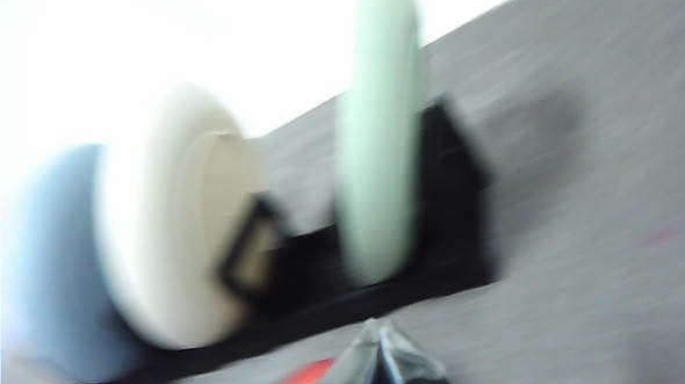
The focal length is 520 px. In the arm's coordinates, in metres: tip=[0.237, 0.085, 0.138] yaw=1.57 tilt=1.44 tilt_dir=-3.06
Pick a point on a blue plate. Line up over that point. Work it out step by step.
Blue plate: pixel (58, 262)
Going straight down, the gripper lands: below the picture
Offset right in the picture ≈ -0.250 m
Offset up in the picture ≈ 0.208 m
Picture right, in the arm's axes = (cos(yaw), sin(yaw)) = (cos(1.57), sin(1.57)) = (0.001, 1.000)
Picture up, in the arm's axes = (-sin(yaw), cos(yaw)) = (-1.000, 0.001)
Move = offset right × picture right + offset up × picture up = -0.250 × (0.001, 1.000) + 0.208 × (-1.000, 0.001) = (-0.208, -0.250) m
Goal = tip + move = (0.237, 0.085) + (-0.208, -0.250) = (0.029, -0.165) m
Distance to move = √((-0.208)² + (-0.250)²) = 0.325 m
Lined up before the move (within 0.02 m)? 0.325 ≥ 0.02, so no
